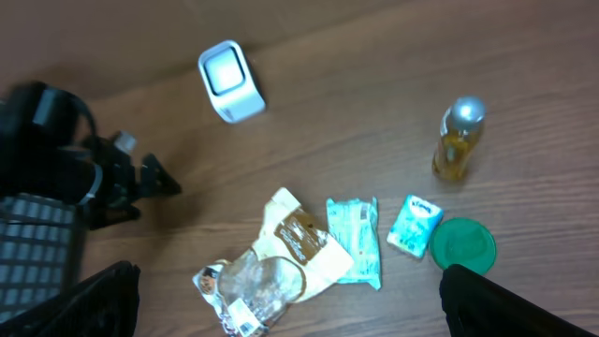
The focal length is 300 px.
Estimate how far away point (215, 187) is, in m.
0.575
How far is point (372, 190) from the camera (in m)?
0.474
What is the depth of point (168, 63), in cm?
69.4
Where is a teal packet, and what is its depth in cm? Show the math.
Location: (352, 214)
Edges: (351, 199), (355, 282)
Span in pixels = √((355 - 351)² + (282 - 199)²) = 83 px
Real span ≈ 11.9 cm
Distance = focal length · real span / span in pixels = 300 · 11.9 / 83 = 43.0 cm
